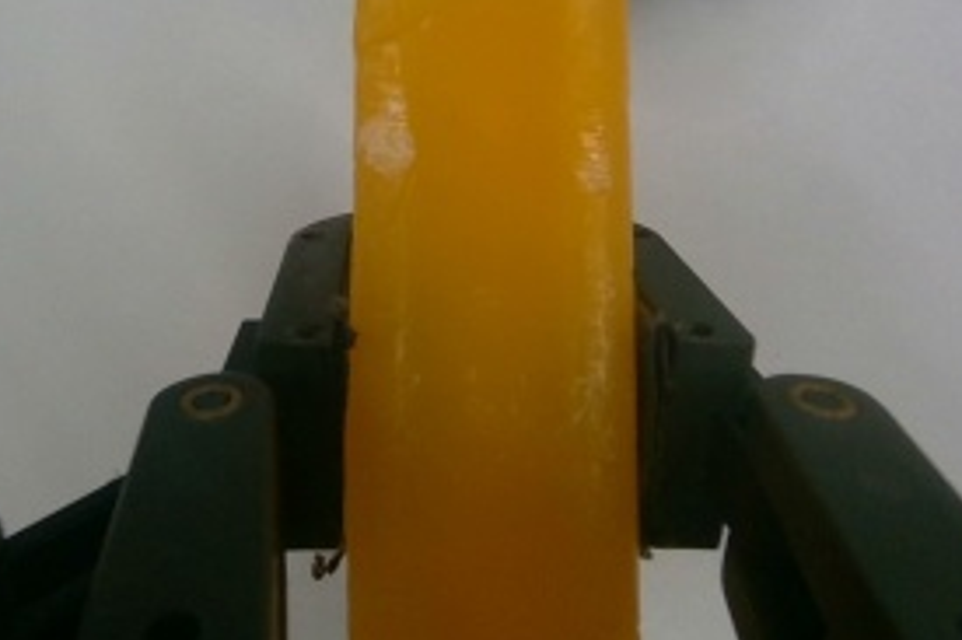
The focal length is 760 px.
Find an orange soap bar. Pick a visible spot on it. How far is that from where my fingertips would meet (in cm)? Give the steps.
Where the fingertips would meet: at (464, 278), depth ~ 11.2 cm
Orange soap bar: at (491, 449), depth ~ 7.7 cm
Forward = object depth - fingertip depth = 7.7 - 11.2 = -3.5 cm
Right of the fingertips ~ 0.0 cm
Down from the fingertips ~ 1.5 cm
Distance = sqrt(forward**2 + right**2 + down**2) = sqrt((-3.5)**2 + 0.0**2 + 1.5**2) = 3.8 cm
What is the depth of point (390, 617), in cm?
7.7
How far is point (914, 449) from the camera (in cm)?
6.4
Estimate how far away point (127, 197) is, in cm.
22.8
